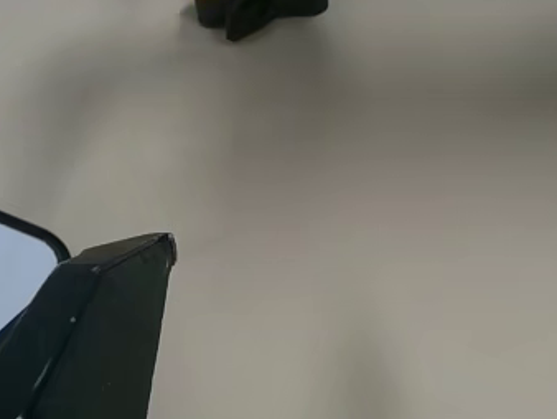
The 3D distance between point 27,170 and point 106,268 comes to 0.229 metres.
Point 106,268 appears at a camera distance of 0.078 metres.
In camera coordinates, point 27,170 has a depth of 0.288 metres.
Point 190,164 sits 0.278 metres from the camera.
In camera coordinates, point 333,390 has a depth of 0.194 metres.
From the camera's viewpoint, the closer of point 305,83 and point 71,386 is point 71,386.
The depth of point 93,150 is 0.291 metres.
